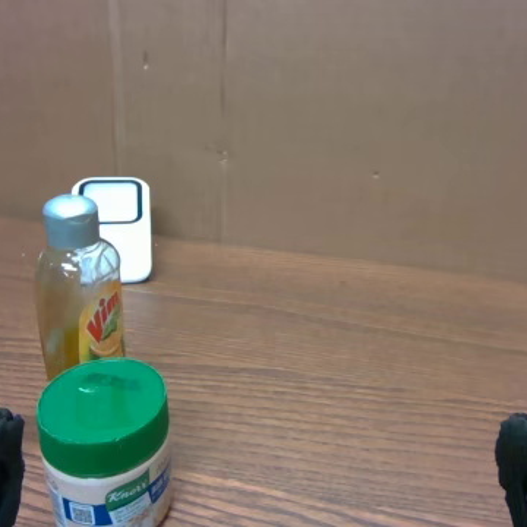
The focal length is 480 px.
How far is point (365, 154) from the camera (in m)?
0.57
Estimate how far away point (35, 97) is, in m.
0.62
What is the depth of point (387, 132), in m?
0.55
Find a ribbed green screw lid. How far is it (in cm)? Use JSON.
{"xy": [104, 400], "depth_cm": 24.6}
